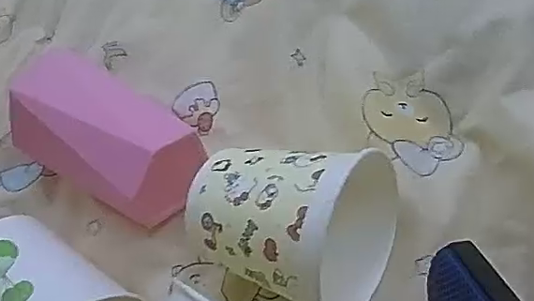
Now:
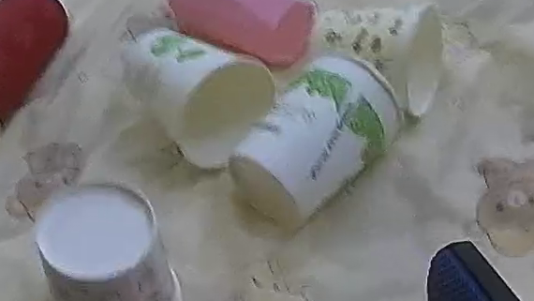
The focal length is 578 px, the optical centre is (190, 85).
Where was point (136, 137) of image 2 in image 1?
out of view
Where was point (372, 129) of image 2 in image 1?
out of view
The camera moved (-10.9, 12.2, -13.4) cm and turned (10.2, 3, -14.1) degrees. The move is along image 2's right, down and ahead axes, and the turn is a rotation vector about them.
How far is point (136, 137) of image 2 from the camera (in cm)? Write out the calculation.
Match in image 1: out of view, so can't triangulate
Depth ≈ 38.0 cm
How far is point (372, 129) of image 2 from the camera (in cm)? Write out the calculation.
Match in image 1: out of view, so can't triangulate
Depth ≈ 28.9 cm
